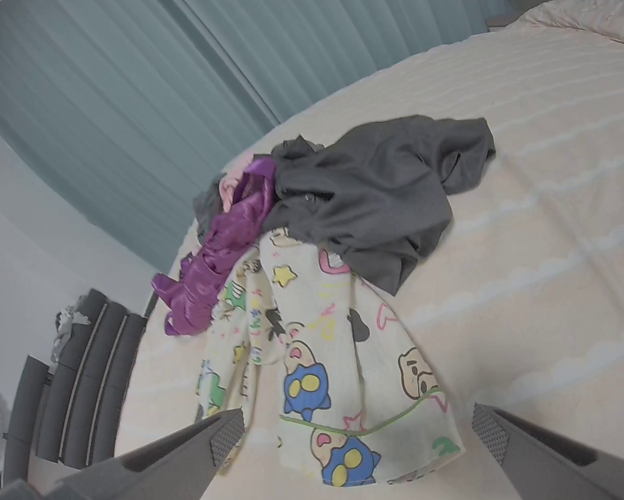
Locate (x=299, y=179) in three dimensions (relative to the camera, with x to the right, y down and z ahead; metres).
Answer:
(-0.013, -0.069, 0.240)

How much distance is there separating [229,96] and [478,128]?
4.551 feet

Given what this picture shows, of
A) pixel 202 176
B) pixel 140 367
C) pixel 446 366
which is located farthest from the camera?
pixel 202 176

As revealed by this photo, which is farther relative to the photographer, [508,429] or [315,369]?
[315,369]

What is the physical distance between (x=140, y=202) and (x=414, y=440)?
2.07 metres

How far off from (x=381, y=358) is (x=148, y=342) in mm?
540

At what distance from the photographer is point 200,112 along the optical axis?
1291mm

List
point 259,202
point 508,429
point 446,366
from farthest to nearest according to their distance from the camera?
point 259,202
point 446,366
point 508,429

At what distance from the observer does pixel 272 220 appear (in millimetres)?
256

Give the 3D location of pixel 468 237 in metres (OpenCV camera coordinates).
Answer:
(0.140, -0.015, 0.194)

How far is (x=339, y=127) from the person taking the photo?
58.5 cm

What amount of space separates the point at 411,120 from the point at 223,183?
0.31 m

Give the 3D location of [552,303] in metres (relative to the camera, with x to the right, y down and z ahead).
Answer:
(0.165, 0.031, 0.116)

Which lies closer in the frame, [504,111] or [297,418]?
[297,418]

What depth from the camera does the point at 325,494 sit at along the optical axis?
0.12m

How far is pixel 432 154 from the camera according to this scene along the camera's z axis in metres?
0.23

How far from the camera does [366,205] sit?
17.0 centimetres

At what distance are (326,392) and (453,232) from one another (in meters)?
0.18

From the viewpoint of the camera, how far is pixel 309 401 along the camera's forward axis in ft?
0.50

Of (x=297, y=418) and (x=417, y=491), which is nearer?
(x=417, y=491)

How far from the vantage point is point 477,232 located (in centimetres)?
19.1

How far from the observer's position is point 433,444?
0.319 ft

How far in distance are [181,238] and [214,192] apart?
1.69m
